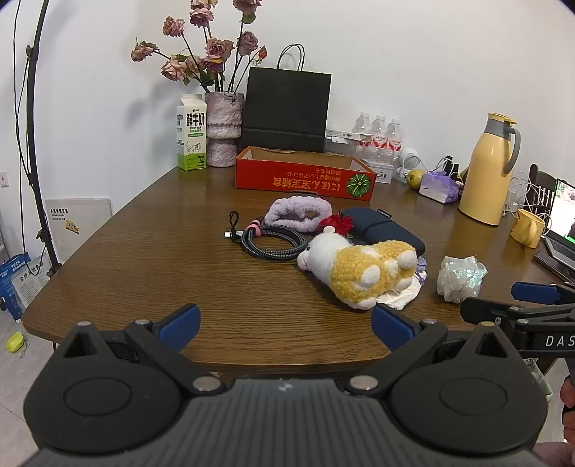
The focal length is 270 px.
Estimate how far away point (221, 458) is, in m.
0.035
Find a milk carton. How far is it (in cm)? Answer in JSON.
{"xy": [192, 106], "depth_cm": 66.9}
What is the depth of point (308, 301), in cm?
27.7
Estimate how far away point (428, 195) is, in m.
0.736
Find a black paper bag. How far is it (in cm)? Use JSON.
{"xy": [286, 102], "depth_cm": 72.8}
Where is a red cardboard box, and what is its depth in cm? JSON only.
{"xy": [336, 175], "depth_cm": 58.6}
